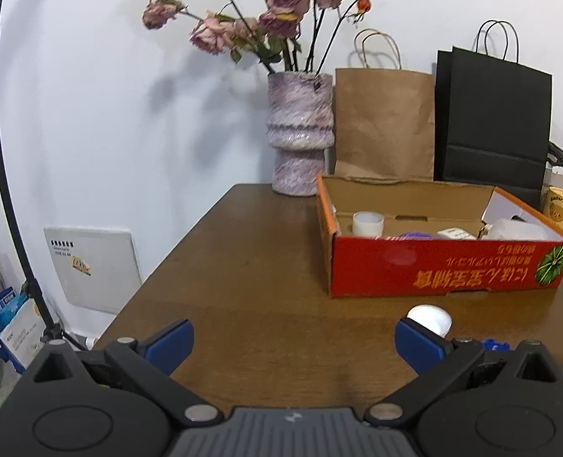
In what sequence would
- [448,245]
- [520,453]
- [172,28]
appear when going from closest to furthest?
[520,453]
[448,245]
[172,28]

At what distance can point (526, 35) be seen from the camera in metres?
0.47

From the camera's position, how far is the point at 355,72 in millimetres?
560

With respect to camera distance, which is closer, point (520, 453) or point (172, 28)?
point (520, 453)

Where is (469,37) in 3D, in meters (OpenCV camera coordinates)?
(0.404, -0.428, 0.508)

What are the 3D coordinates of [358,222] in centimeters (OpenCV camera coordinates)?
(10.5, -0.8, 42.4)

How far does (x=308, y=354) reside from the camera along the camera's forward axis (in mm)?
238

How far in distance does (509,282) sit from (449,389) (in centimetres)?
31.3

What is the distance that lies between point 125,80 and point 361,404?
32.48 inches

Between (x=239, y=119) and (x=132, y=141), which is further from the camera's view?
(x=132, y=141)

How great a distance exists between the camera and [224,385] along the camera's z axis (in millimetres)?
209

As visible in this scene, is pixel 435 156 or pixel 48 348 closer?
pixel 48 348

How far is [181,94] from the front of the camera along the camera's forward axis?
669mm

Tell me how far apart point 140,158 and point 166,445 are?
811mm

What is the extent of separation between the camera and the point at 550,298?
0.27 m

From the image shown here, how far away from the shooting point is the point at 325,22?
55.8 centimetres

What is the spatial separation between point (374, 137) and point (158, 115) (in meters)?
0.50

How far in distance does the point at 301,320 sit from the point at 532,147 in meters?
0.59

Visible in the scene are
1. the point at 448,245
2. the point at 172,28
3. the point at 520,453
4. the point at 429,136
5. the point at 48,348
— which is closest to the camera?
the point at 520,453

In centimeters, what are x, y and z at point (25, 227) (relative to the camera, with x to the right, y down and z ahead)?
(-98.0, -1.7, 91.5)

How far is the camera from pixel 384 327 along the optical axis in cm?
26.2

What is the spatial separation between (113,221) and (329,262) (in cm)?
75.9

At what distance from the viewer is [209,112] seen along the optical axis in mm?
677
